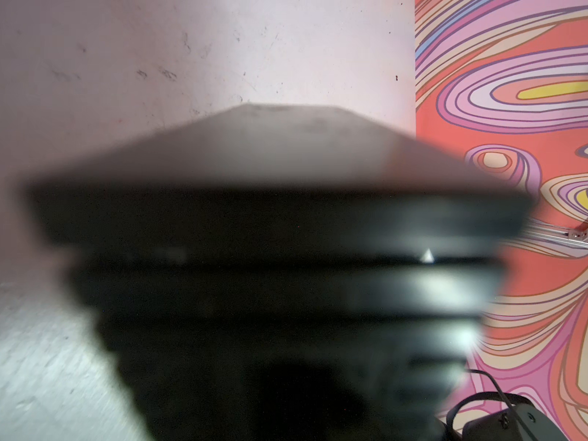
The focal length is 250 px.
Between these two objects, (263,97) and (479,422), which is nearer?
(263,97)

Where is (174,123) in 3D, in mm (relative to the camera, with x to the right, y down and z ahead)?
(-56, -43, 114)

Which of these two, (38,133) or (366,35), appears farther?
(366,35)

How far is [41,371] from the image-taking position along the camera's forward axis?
0.304ft

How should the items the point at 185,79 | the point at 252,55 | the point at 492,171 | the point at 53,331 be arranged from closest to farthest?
the point at 53,331, the point at 185,79, the point at 252,55, the point at 492,171

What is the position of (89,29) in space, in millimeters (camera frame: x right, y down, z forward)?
(-70, -61, 83)

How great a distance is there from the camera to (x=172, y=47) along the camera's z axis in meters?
0.106

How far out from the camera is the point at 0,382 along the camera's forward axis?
8.4 centimetres

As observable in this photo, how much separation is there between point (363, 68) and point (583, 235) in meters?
0.874

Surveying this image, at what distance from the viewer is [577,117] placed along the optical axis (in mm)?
478

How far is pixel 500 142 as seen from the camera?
585mm

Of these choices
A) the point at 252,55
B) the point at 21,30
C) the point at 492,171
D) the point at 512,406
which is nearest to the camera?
the point at 21,30

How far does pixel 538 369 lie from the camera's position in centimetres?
65.2

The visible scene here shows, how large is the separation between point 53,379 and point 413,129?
655 millimetres

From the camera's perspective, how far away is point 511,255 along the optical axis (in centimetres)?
77.3

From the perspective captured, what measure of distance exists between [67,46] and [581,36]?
2.066ft

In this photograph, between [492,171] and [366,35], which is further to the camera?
[492,171]

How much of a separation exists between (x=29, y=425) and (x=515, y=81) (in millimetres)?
709

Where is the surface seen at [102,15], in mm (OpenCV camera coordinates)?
(-68, -68, 85)

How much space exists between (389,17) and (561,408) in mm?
895

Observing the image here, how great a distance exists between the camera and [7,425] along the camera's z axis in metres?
0.088

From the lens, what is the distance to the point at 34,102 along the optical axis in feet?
0.249

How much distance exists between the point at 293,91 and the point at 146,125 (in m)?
0.112
